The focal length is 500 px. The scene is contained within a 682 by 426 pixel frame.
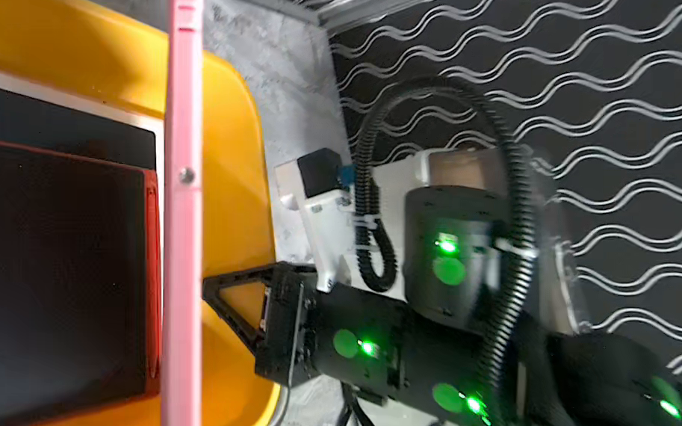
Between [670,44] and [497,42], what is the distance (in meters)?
0.166

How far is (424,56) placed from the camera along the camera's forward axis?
758mm

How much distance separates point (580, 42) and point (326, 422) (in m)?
0.511

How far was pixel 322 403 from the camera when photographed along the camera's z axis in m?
0.592

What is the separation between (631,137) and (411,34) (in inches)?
10.84

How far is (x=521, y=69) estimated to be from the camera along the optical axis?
0.718m

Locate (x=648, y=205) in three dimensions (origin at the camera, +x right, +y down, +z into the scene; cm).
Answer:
(32.2, -1.9, 69.2)

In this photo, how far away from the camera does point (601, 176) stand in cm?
70.6

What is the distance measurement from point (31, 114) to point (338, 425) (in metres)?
0.472

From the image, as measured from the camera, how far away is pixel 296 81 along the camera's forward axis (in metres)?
0.660

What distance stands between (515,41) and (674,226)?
250 mm

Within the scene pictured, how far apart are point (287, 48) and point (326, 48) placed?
0.373 ft

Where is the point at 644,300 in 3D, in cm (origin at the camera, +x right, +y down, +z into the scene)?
(31.6, 7.9, 71.1)

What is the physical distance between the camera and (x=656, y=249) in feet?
2.284

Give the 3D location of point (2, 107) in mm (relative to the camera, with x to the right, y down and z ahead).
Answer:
(-193, -53, 246)

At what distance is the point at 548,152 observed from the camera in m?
0.723

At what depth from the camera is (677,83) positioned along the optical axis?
66.4cm

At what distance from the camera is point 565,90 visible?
2.310 ft
